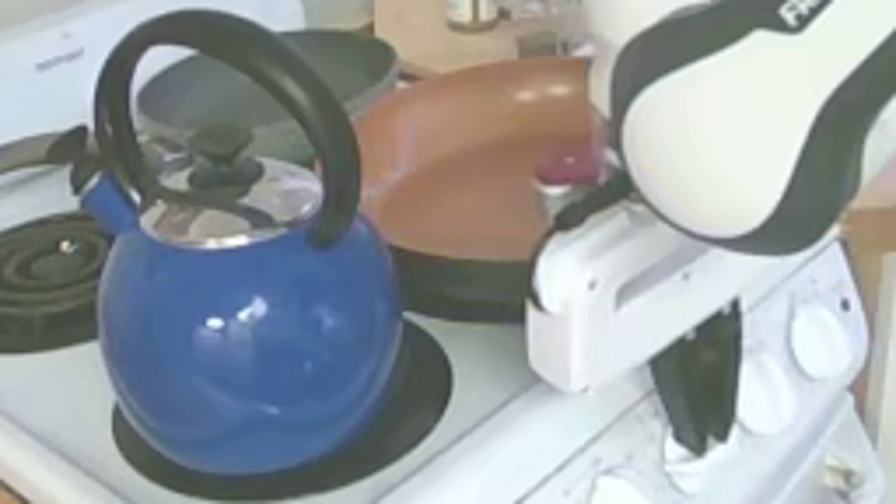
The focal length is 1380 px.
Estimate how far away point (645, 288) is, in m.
0.66
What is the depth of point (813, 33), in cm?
45.5
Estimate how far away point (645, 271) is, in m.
0.66
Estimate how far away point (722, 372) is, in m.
0.73
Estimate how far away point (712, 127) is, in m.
0.48
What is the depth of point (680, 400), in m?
0.73
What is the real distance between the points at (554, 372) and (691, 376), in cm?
9.9
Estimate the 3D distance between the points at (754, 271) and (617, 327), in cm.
9.7
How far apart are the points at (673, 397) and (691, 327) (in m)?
0.06
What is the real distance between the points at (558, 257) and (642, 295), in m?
0.05
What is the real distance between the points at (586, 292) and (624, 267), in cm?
2.5
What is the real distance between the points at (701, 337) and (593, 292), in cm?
10.7
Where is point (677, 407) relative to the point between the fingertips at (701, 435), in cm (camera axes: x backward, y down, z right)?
1.6, -1.9, -1.7
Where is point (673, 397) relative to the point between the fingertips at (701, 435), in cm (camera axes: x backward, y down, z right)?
2.0, -2.6, -2.0
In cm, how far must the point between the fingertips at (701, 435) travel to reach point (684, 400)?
4.1
